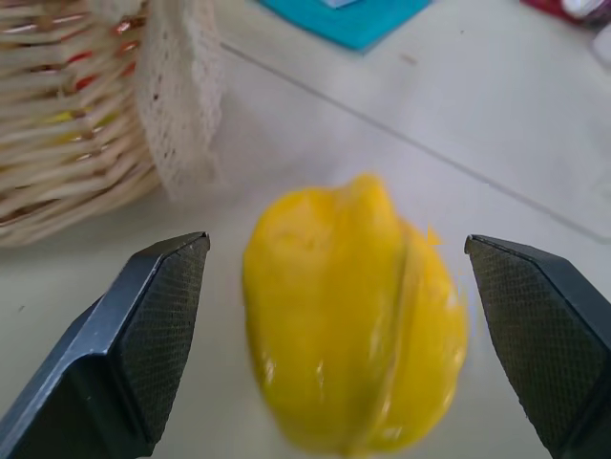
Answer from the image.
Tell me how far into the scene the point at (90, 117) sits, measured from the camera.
12.4 cm
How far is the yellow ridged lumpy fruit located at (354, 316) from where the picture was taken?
8.4 cm
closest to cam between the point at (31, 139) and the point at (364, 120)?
the point at (31, 139)
